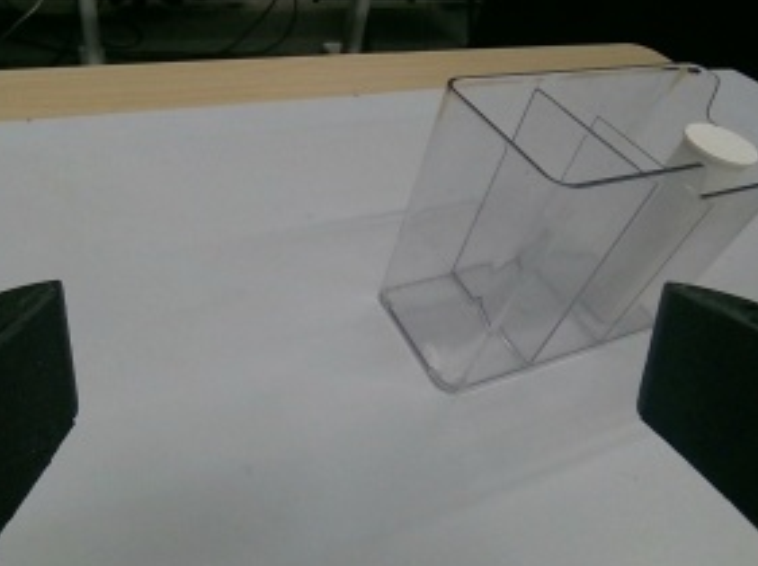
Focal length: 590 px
(1) Which way should the tube at pixel <678, 203> slide to reach the nearer side edge of the photo, right or left?
Solution: right
(2) Suppose a robot drags the tube at pixel <678, 203> a little to the left. Relative to the image, is that toward the centre or away from the centre?
Solution: toward the centre
